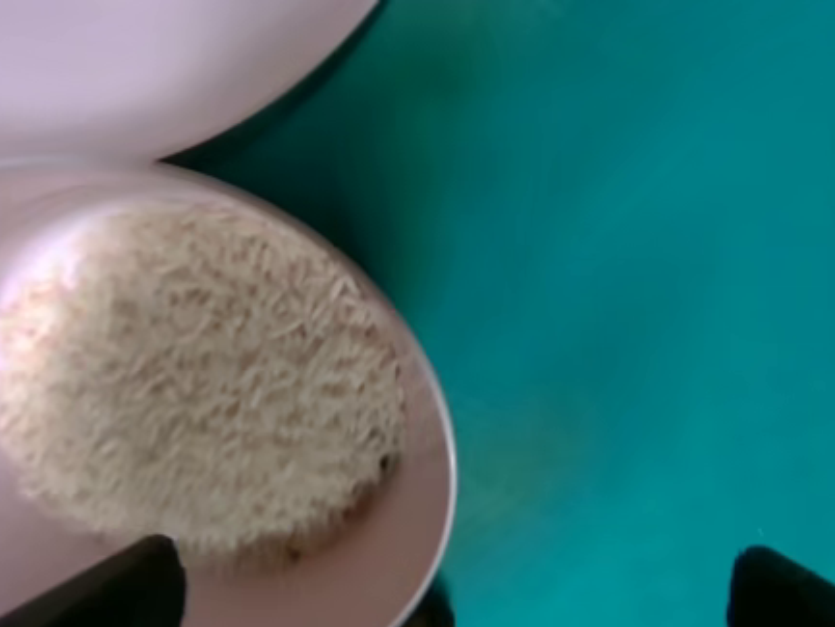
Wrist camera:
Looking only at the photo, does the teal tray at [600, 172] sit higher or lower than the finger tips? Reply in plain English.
The teal tray at [600, 172] is higher in the photo.
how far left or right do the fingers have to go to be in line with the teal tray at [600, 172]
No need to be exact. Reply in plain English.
Maybe 0.03 m to the right.
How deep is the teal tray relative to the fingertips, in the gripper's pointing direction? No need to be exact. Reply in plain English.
Around 0.08 m forward.
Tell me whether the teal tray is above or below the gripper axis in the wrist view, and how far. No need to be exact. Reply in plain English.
Jog 0.04 m up.
